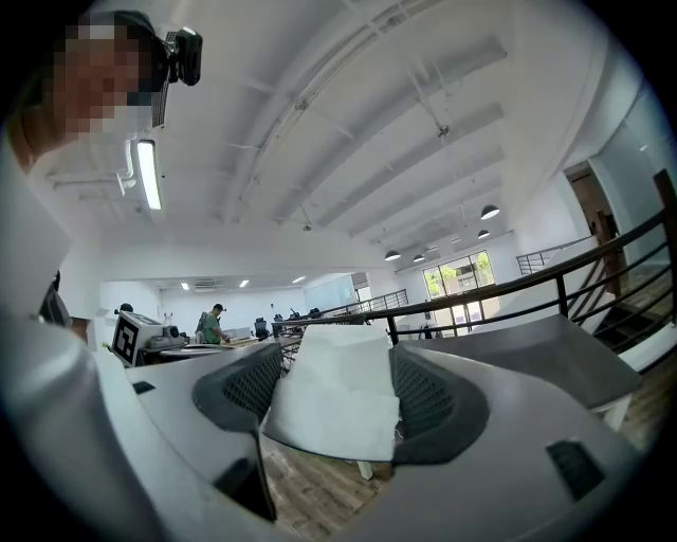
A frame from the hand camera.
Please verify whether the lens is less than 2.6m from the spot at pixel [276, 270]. no
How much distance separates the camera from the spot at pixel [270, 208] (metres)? 3.81m
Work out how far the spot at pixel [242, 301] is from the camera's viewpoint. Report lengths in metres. 7.01m
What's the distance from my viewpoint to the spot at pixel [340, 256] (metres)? 5.81m
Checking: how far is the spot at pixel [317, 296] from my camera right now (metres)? 7.17m
